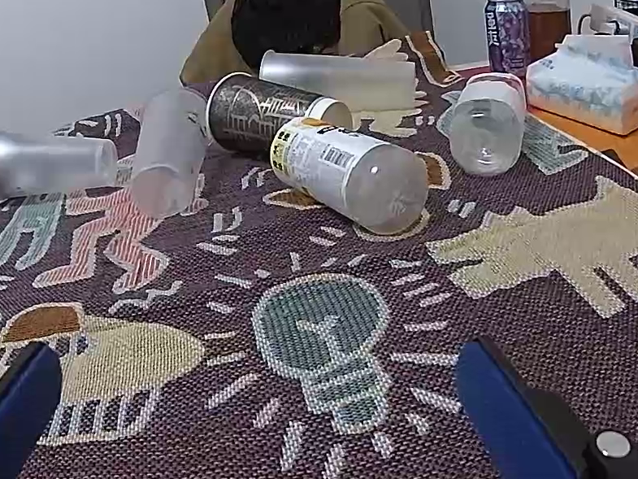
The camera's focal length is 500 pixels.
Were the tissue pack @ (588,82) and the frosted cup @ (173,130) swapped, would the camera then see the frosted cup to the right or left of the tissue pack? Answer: right
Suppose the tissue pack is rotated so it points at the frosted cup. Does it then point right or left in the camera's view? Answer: left
